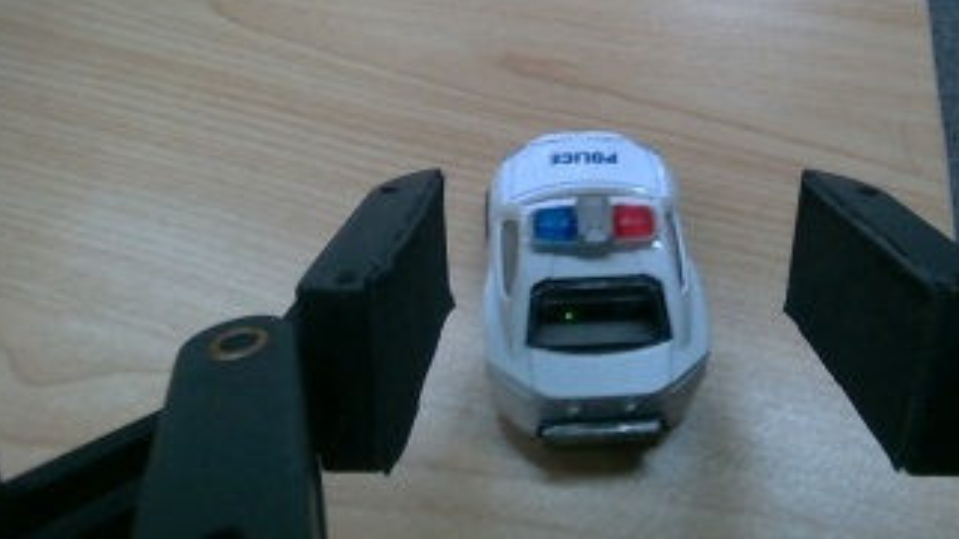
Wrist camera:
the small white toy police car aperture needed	4 centimeters
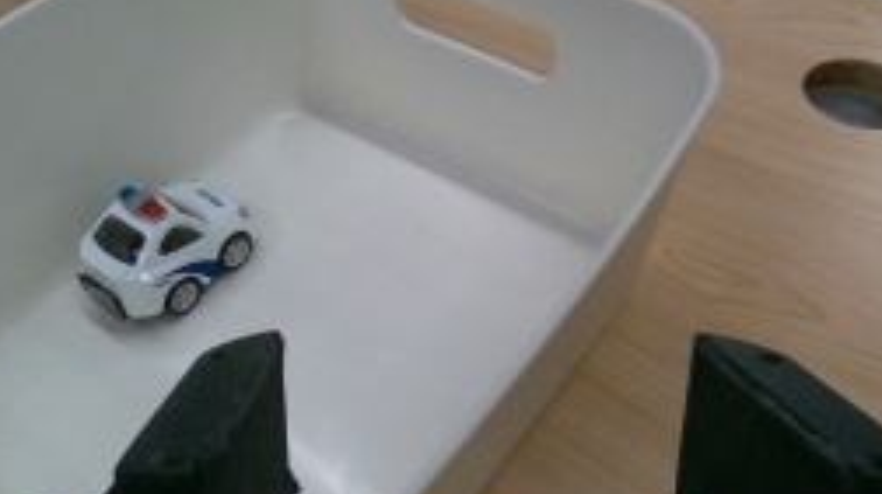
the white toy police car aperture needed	4 centimeters
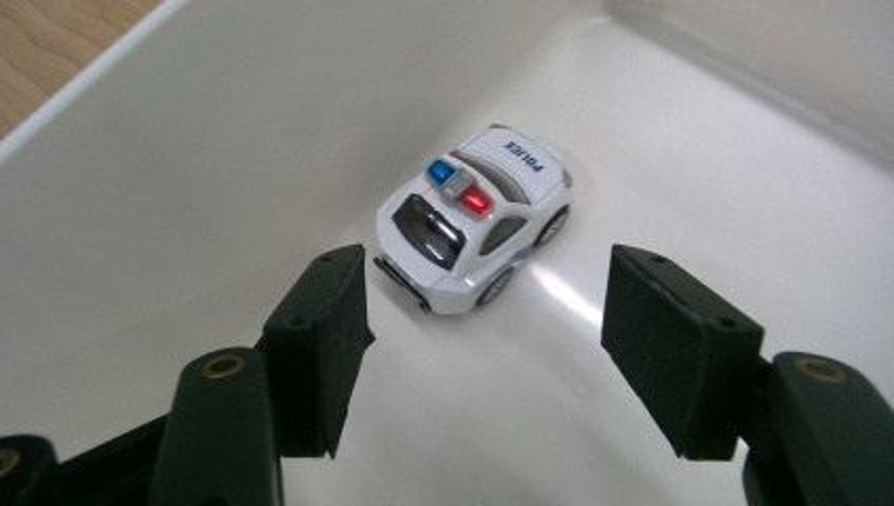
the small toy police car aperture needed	4 centimeters
